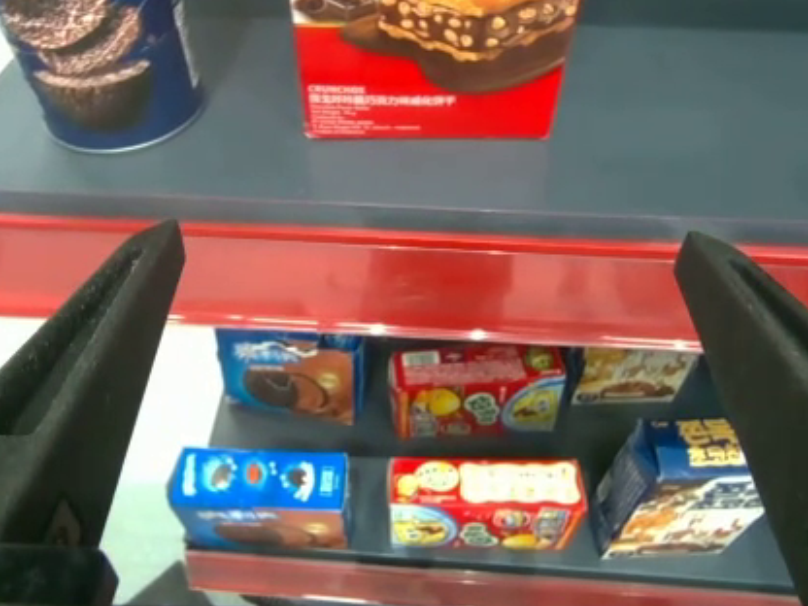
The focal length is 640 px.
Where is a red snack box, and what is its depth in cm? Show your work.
Location: (467, 502)
Edges: (390, 502), (585, 505)
Apparent size = √((585 − 390)² + (505 − 502)²) = 195 px
Real size ≈ 14.6 cm
Distance from the camera = focal length × real size / apparent size = 640 × 14.6 / 195 = 47.9 cm
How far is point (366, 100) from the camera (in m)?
0.236
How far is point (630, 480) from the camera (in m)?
0.461
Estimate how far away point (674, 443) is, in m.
0.431
